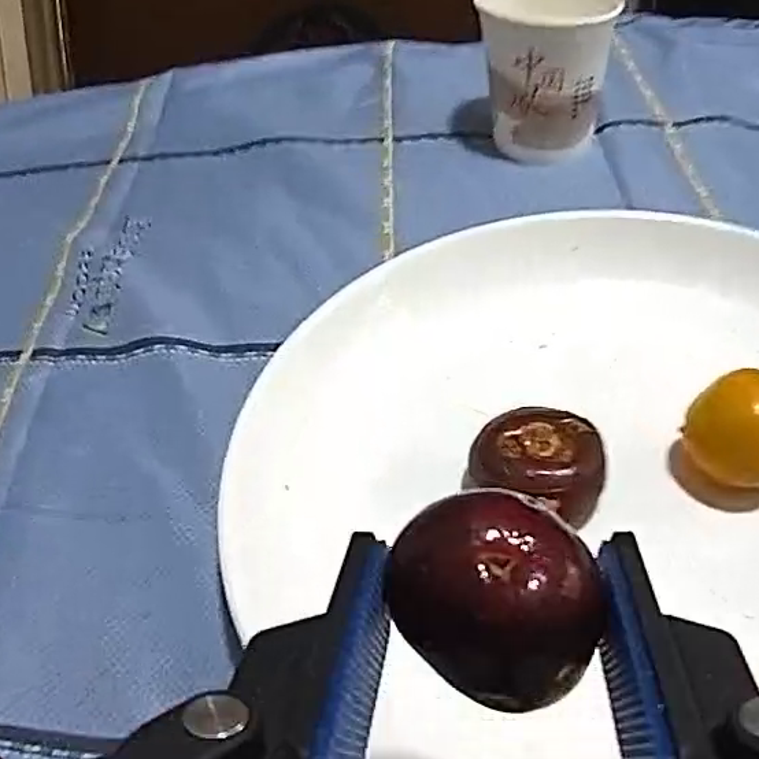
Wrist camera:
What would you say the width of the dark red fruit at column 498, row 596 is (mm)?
31 mm

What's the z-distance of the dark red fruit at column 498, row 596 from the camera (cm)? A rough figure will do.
10 cm

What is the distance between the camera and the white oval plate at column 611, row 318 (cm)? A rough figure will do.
32 cm

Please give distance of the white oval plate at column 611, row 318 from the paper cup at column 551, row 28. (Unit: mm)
147 mm

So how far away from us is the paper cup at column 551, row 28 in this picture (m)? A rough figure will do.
0.37 m

